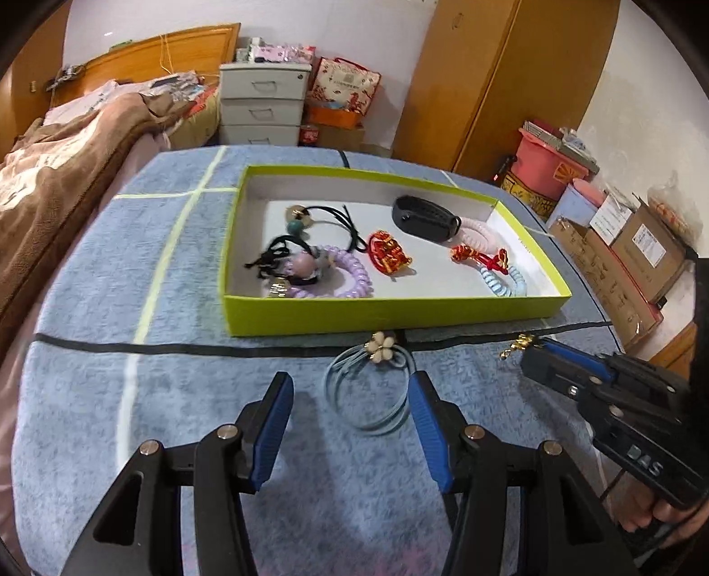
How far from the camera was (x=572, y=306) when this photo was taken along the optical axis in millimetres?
243

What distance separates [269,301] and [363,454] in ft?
0.28

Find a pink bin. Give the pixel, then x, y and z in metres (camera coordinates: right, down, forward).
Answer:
[545,168], at (0.719, -0.465, 0.792)

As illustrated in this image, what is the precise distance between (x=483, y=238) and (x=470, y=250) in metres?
0.07

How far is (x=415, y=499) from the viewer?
0.10 m

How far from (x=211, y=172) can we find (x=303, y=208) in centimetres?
13.5

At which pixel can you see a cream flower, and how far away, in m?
(376, 384), 0.140 m

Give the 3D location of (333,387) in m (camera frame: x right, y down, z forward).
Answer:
(-0.010, 0.050, 0.133)

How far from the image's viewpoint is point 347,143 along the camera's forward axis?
1436 millimetres

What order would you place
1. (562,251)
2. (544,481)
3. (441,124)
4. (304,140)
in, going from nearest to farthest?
(544,481), (562,251), (441,124), (304,140)

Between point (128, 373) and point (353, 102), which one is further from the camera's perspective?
point (353, 102)

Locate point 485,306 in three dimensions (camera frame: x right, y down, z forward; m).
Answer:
(0.085, 0.011, 0.165)

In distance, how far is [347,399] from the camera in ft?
0.43

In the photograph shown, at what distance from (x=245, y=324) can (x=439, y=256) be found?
16.5 cm

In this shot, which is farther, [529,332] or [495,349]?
[529,332]

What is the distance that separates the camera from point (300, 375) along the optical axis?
0.13 meters

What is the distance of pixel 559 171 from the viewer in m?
0.78

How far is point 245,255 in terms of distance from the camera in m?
0.18

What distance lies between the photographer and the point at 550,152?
0.74 m

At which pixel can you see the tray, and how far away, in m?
(390, 314), 0.149 m
